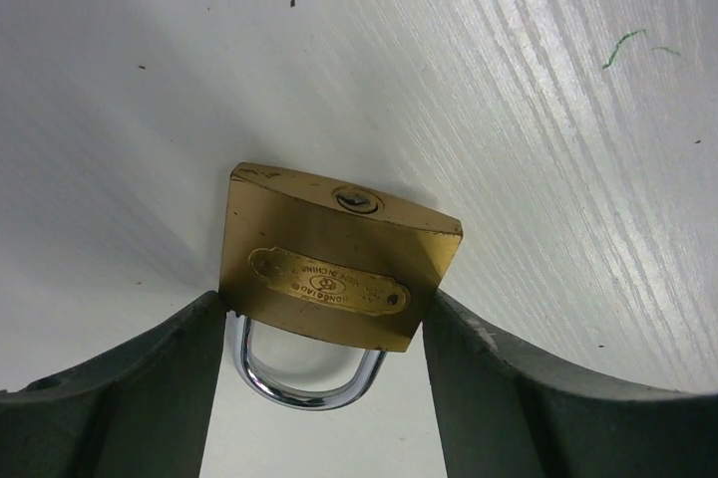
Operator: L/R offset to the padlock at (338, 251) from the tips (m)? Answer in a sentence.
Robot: Measured left/right from the fingertips, the padlock sits 0.005 meters right.
